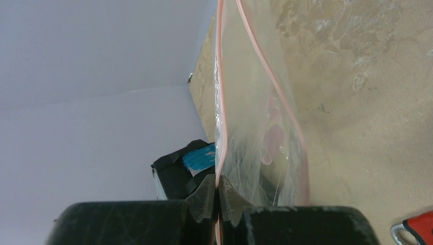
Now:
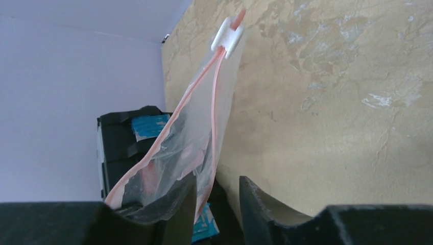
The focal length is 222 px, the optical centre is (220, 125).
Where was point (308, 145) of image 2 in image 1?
[377, 124]
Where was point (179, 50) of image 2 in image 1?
[206, 83]
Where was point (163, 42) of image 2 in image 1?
[188, 81]
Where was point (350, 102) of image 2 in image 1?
[412, 61]
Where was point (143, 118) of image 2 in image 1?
[192, 153]
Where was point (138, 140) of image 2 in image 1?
[193, 174]
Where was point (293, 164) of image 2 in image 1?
[367, 150]
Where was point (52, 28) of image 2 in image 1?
[96, 100]
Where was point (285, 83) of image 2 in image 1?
[327, 71]
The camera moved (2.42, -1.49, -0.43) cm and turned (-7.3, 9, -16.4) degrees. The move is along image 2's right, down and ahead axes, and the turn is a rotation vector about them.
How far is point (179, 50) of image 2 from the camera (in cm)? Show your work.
Match in image 1: (206, 83)
Lens distortion: small
With the camera's turn undone = (206, 83) rotated by (7.3, -9, 16.4) degrees = (187, 45)
Shift in x = 187 - 179 = 8 px, too small to triangulate
Depth by eye ≈ 62.5 cm
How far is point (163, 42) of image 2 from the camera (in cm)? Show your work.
Match in image 1: (188, 81)
Lens distortion: small
With the camera's turn undone = (188, 81) rotated by (7.3, -9, 16.4) degrees = (169, 36)
Shift in x = 169 - 163 = 6 px, too small to triangulate
Depth by eye ≈ 77.6 cm
